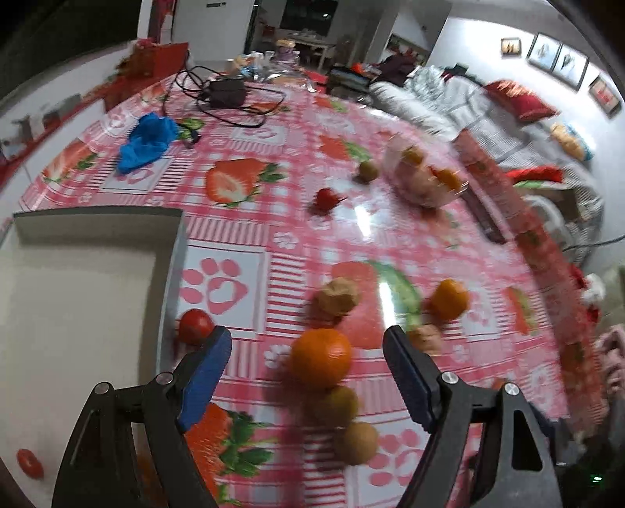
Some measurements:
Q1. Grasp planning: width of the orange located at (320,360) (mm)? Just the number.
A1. 33

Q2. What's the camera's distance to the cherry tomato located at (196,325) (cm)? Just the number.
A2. 11.9

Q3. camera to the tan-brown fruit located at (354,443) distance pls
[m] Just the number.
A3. 0.099

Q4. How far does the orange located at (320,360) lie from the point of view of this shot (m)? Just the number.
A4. 0.114

